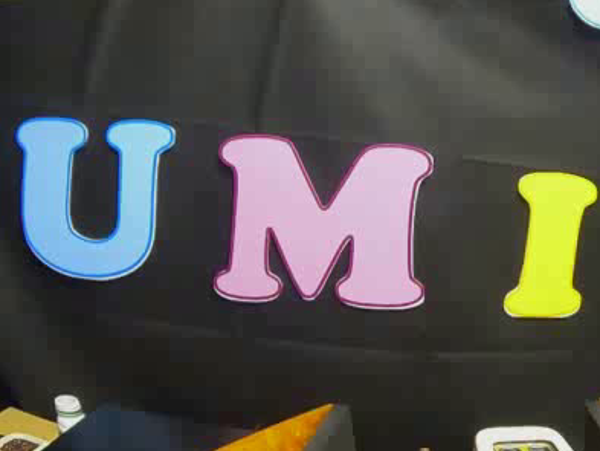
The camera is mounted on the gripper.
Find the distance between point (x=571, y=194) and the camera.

847 mm

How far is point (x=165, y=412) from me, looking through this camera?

889 mm

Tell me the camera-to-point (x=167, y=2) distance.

840 mm

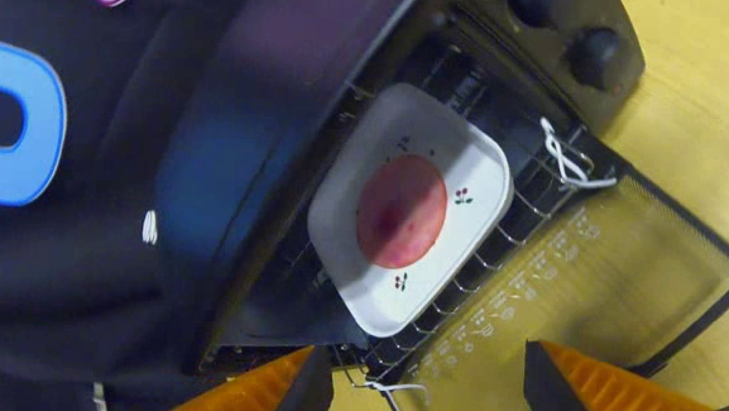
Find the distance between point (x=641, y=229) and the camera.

221 mm

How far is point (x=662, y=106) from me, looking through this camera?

217 mm

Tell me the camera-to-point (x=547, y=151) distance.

216 mm

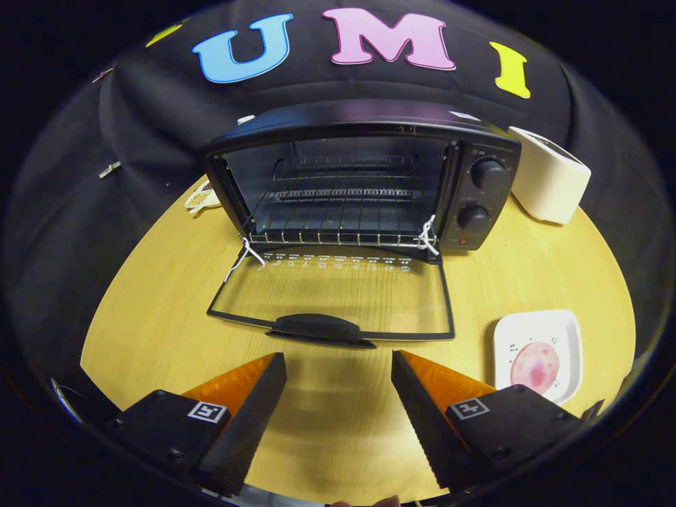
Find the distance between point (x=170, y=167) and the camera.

579 mm

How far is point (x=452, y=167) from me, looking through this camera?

191 mm

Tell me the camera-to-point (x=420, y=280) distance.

279 mm

